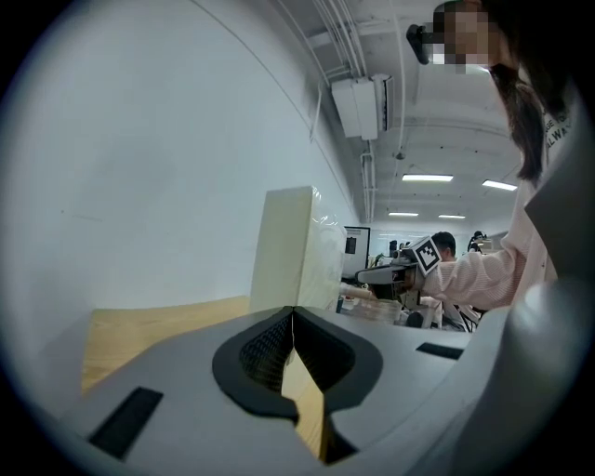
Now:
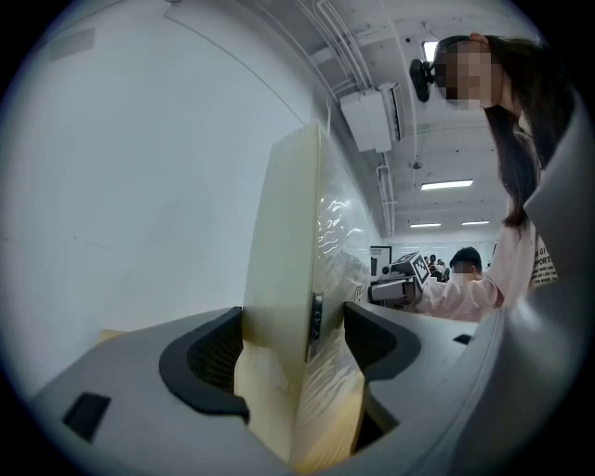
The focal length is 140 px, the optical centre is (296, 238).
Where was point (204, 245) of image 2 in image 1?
[194, 217]
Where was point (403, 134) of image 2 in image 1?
[390, 125]
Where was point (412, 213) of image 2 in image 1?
[391, 202]
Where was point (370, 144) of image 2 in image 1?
[357, 131]
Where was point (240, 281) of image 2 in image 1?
[228, 254]
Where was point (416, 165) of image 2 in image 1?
[399, 156]
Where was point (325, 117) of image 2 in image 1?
[316, 100]
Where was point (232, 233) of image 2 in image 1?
[221, 206]
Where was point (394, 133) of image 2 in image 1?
[382, 123]
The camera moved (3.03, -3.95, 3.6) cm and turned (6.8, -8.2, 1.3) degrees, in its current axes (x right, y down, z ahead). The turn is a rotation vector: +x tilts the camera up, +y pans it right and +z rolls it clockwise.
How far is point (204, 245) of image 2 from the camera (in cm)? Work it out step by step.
Match in image 1: (194, 217)
Lens distortion: too large to triangulate
Depth ≈ 44.9 cm
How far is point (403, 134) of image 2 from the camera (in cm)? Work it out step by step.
Match in image 1: (390, 125)
Lens distortion: too large to triangulate
Depth ≈ 139.1 cm
